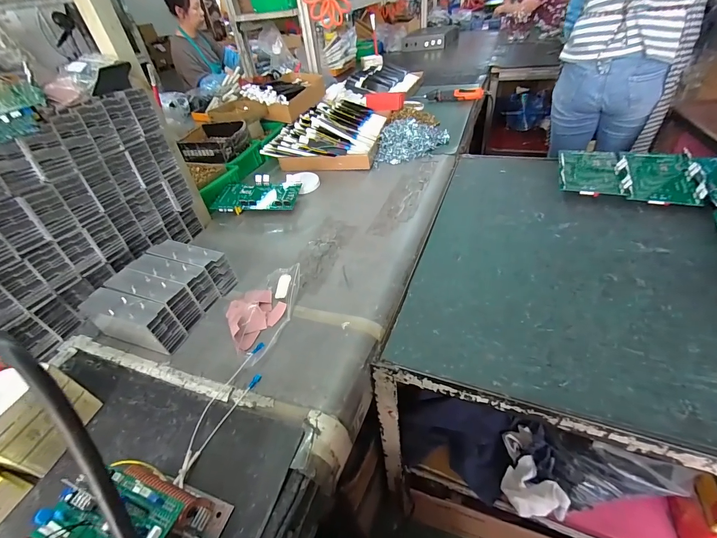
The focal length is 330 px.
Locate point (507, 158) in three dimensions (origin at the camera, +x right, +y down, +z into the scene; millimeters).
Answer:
(472, -349, 1046)

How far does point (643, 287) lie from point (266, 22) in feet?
6.032

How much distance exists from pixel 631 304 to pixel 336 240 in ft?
1.836

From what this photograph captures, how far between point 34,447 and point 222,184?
0.717 meters

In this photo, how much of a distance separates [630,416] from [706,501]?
1.193 ft

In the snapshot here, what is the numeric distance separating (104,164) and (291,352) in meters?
0.515

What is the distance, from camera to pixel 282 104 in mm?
1226

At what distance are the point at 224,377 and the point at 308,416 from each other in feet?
0.528

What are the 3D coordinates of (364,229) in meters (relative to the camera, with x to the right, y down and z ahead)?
(0.014, -0.094, 0.783)

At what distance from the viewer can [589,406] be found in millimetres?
424

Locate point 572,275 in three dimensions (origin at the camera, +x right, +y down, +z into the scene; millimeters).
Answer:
(395, 12, 611)

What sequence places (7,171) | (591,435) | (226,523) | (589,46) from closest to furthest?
(226,523) → (591,435) → (7,171) → (589,46)

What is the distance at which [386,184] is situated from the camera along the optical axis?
966 mm

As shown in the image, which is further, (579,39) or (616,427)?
(579,39)

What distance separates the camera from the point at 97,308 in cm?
62.6

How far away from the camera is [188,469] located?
415 millimetres

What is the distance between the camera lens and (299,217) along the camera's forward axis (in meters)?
0.887

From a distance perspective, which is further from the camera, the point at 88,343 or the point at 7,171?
the point at 88,343

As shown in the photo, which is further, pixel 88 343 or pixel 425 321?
pixel 88 343

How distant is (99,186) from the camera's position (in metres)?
0.631

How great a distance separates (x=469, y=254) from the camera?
68.3 centimetres

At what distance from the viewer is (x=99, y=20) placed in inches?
24.68

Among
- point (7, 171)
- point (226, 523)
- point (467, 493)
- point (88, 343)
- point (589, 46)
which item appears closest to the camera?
point (226, 523)
